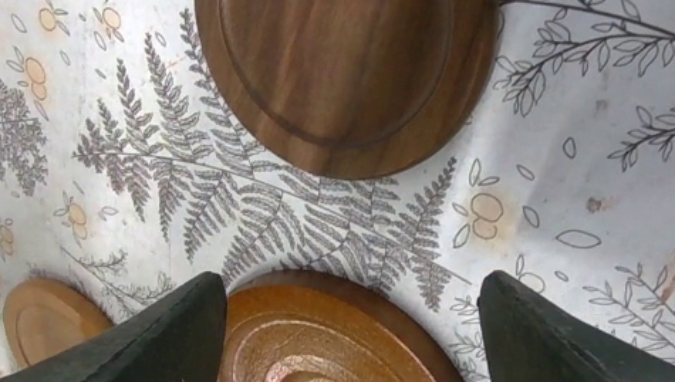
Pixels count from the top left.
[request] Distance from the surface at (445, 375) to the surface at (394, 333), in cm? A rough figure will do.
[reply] 2 centimeters
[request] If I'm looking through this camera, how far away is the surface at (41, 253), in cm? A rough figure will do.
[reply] 29 centimeters
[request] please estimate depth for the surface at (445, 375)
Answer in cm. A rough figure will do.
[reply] 18 centimeters
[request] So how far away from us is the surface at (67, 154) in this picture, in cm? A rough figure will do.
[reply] 25 centimeters
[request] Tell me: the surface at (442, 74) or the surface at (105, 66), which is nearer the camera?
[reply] The surface at (442, 74)
